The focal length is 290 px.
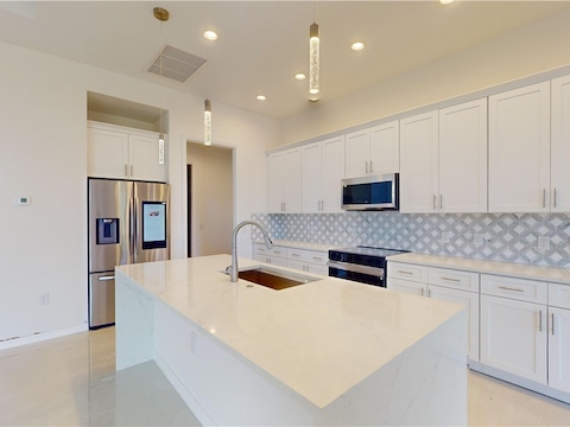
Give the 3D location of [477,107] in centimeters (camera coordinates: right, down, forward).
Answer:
(170, -93, 253)

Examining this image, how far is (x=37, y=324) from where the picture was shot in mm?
3099

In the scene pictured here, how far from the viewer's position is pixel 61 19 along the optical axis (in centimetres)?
260

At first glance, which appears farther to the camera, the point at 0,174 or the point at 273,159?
the point at 273,159

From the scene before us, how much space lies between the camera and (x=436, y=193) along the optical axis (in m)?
2.82

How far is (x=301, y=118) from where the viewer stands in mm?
4894

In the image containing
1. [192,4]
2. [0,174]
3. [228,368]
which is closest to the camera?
[228,368]

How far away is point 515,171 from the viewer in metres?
2.31

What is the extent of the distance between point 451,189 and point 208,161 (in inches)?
181

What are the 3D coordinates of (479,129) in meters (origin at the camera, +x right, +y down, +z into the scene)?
(1.70, -0.73, 2.52)

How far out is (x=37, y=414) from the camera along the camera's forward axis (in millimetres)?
1930

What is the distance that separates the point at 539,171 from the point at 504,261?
0.85 meters

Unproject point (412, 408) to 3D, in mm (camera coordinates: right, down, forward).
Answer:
(426, 650, 962)

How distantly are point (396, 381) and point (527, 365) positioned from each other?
194 centimetres

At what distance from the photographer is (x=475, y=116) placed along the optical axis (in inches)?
100.0

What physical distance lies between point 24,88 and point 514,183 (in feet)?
15.4

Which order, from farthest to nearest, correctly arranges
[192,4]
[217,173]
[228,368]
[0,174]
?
[217,173], [0,174], [192,4], [228,368]

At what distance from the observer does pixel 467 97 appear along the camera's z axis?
258 cm

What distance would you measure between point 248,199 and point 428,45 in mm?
3154

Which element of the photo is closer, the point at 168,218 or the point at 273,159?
the point at 168,218

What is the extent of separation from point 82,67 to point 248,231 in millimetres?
3002

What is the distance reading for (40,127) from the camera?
3133 mm

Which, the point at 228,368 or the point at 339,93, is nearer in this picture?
the point at 228,368
